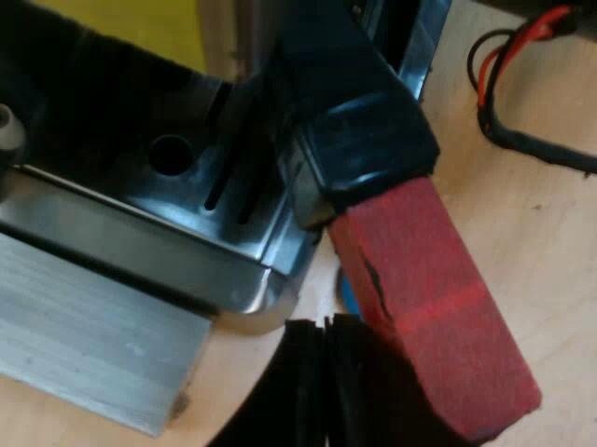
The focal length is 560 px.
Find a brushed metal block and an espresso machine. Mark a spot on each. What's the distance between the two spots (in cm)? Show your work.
Brushed metal block: at (84, 335), depth ~ 23.1 cm
Espresso machine: at (140, 251), depth ~ 24.2 cm
Gap in the image plane ~ 3.9 cm
Depth gap = 24.2 - 23.1 = 1.1 cm
Straight-line distance = sqrt(gap in the image plane**2 + depth gap**2) = sqrt(3.9**2 + 1.1**2) = 4.1 cm
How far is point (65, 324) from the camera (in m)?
0.231
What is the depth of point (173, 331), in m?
0.237
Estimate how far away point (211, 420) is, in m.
0.280
